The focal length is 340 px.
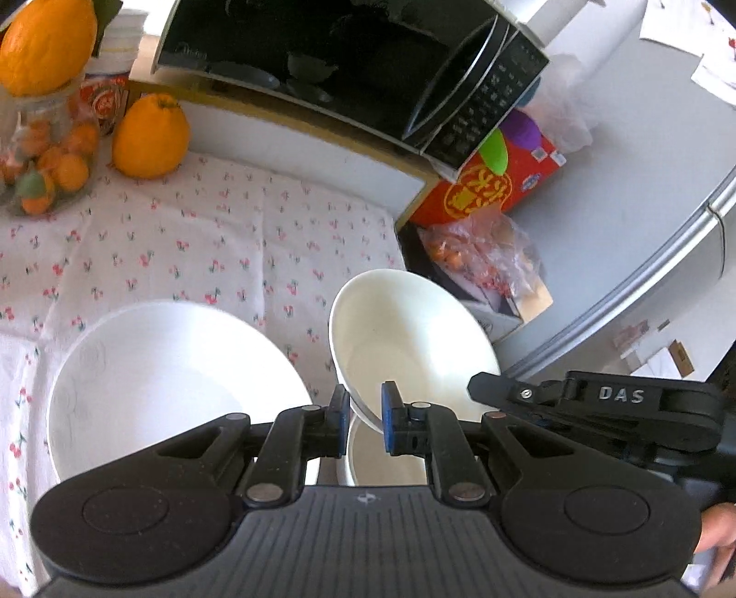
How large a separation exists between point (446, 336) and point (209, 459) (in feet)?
0.579

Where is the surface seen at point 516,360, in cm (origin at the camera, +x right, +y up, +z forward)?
(38.0, -12.0, 79.8)

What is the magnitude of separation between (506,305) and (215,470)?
2.576ft

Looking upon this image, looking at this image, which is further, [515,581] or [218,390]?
[218,390]

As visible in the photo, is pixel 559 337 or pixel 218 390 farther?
pixel 559 337

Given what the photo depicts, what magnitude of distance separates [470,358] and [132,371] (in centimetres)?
23.0

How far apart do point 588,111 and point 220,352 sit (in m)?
0.779

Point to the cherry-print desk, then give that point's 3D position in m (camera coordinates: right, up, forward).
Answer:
[193,239], at (-0.173, 0.073, 0.307)

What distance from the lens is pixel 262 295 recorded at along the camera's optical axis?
0.317m

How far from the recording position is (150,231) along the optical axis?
28.2 cm

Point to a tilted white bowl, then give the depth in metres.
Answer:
(409, 340), 0.216 metres

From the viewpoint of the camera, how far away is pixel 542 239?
760mm

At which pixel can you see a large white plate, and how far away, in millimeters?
(156, 382), 205 millimeters

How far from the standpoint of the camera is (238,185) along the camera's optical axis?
0.392 meters

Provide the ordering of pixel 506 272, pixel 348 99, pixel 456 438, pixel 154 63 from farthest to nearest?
pixel 506 272
pixel 348 99
pixel 154 63
pixel 456 438

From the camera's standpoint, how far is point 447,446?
0.252 ft

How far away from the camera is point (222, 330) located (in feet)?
0.740

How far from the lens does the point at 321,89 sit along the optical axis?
34.2 cm

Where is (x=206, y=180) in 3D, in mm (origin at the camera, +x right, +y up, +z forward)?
(-194, 161, 365)

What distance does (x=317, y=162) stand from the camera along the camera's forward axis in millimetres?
469
